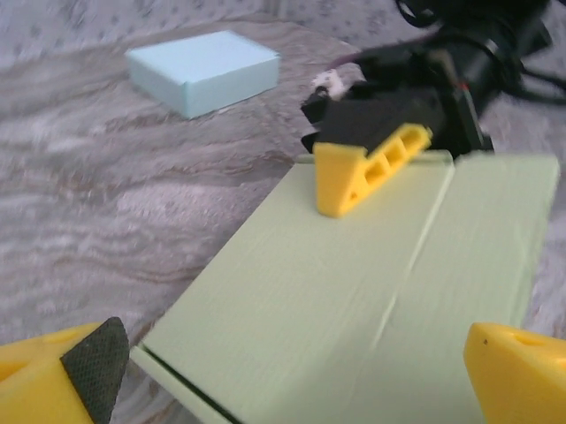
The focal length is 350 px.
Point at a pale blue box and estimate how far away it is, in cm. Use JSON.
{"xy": [201, 74], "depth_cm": 37.0}
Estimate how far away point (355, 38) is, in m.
0.70
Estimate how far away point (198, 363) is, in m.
0.14
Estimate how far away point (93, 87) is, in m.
0.40
